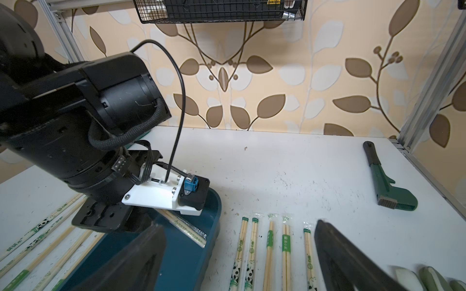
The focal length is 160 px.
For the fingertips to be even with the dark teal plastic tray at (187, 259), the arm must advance 0.101 meters.
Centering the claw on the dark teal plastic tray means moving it 0.086 meters to the left and 0.200 meters down.
